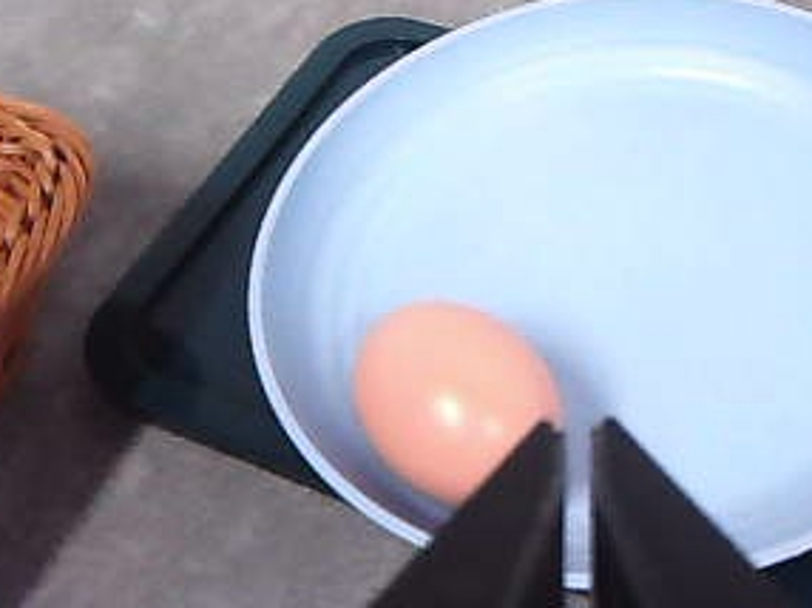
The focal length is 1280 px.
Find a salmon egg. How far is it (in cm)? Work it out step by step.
Position in the image: (450, 387)
Edges: (376, 445), (519, 332)
Apparent span = sqrt((519 - 376)**2 + (445 - 332)**2) = 182 px
Actual span ~ 4.2 cm
Depth = focal length * actual span / apparent span = 1280 * 4.2 / 182 = 29.5 cm
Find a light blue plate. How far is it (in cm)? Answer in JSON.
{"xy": [733, 217], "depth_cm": 36.5}
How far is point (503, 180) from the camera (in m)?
0.381
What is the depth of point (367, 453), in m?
0.310
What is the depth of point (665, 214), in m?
0.368
